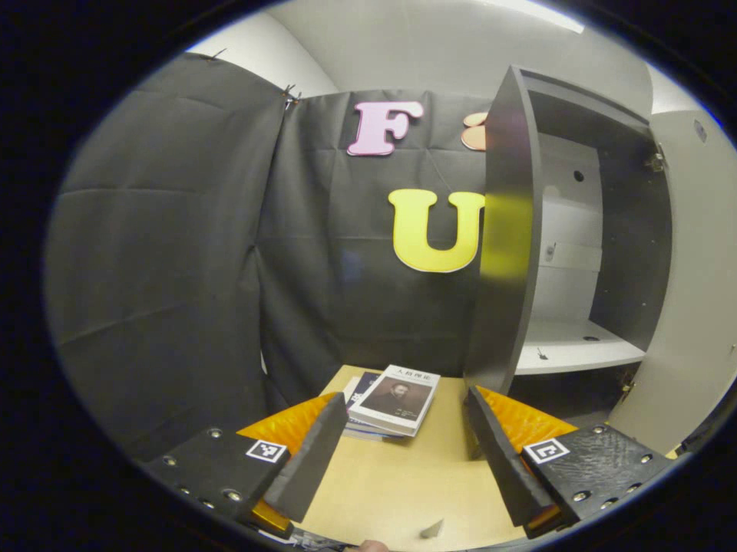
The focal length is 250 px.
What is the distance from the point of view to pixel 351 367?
0.93 metres

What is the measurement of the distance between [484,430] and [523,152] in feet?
1.34

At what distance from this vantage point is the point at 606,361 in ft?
0.88

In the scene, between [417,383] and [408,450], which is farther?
[417,383]

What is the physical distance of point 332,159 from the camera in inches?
33.95

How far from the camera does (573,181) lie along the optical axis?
0.47 m

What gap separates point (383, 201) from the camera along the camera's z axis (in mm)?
831

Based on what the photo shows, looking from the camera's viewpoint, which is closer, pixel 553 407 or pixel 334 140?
pixel 553 407

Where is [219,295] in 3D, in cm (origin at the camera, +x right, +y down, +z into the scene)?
(-51.3, 7.2, 72.7)

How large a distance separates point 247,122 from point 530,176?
1.04m

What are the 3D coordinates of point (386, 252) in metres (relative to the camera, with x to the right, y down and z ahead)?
(0.061, -0.092, 0.839)

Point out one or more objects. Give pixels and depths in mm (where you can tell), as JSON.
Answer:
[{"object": "worktop", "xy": [408, 483]}, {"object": "cabinet shelf", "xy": [576, 349], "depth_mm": 346}, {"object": "book", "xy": [396, 399], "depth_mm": 558}]

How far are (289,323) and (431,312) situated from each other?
1.782ft

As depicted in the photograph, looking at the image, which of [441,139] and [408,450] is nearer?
[408,450]

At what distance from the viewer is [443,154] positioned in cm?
77.7

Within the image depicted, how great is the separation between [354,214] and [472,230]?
41.7 centimetres

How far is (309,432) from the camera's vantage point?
9.6 centimetres

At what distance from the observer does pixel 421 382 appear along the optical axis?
639 millimetres
